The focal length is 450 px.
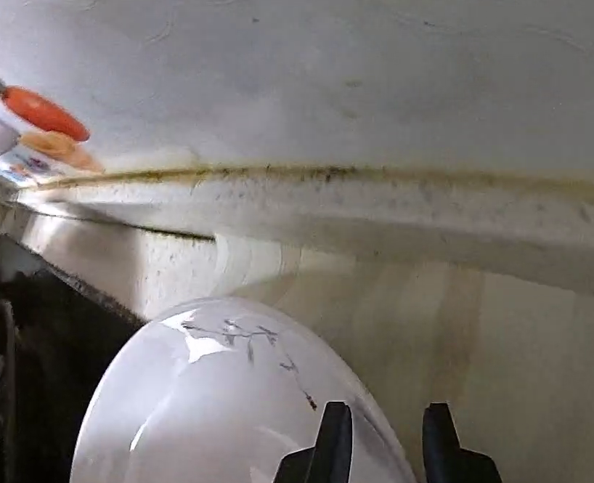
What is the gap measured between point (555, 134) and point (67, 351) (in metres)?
0.34

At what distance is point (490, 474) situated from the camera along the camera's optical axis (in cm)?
7.4

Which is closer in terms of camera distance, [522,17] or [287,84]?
[522,17]

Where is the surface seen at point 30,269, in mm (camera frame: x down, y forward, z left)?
(20, 438, 300)

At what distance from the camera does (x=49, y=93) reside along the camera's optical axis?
0.15m

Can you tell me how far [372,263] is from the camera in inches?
6.21

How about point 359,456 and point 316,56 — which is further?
point 359,456

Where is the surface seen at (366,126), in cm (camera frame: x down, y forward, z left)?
(-2.8, 10.5, -1.6)

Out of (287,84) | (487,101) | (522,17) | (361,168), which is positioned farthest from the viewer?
(361,168)

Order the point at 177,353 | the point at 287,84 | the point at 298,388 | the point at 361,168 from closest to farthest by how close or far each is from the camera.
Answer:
the point at 287,84, the point at 361,168, the point at 298,388, the point at 177,353

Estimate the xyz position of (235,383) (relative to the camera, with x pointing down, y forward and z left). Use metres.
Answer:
(0.054, 0.168, 0.025)

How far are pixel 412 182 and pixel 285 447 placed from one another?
3.98 inches

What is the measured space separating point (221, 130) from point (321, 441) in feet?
0.31

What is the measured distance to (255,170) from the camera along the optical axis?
0.16 m

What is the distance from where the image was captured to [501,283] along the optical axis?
0.12 metres

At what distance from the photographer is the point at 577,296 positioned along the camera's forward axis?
0.355 feet

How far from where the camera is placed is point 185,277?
0.24 m

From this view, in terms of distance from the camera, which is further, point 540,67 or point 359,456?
point 359,456

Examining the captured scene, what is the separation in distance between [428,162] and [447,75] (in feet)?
0.12

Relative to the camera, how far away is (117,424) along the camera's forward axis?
0.19m

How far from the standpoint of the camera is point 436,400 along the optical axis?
126 mm

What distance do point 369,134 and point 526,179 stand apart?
0.129ft

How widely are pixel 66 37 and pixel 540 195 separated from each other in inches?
5.21
